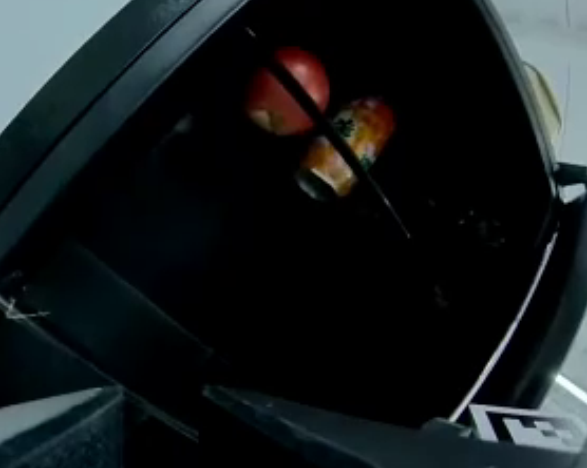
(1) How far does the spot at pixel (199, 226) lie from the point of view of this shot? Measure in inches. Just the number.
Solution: 16.5
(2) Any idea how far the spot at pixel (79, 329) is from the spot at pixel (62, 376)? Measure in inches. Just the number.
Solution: 3.2
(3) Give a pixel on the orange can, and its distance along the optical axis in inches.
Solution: (368, 129), 12.3 in
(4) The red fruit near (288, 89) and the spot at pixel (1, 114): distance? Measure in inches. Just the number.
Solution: 27.4
